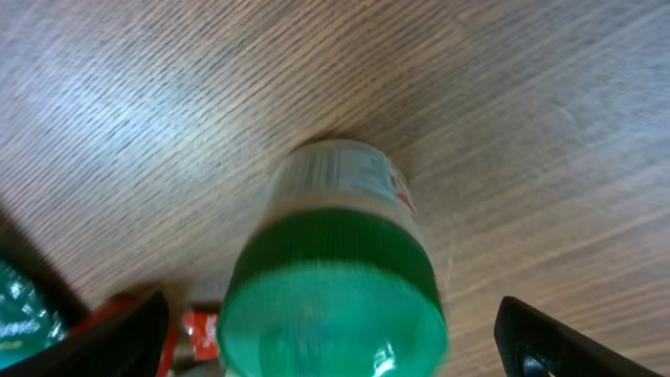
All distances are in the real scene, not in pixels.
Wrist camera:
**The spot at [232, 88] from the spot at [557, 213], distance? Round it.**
Measured in 3D, the distance from the spot at [232, 88] to the spot at [557, 213] is 6 inches.

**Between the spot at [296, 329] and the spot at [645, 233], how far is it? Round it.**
The straight-line distance between the spot at [645, 233] and the spot at [296, 329] is 7 inches.

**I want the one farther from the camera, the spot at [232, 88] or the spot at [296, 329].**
In terms of distance to the camera, between the spot at [232, 88] and the spot at [296, 329] the larger belongs to the spot at [232, 88].

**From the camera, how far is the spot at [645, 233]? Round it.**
By my estimate, the spot at [645, 233] is 7 inches from the camera.

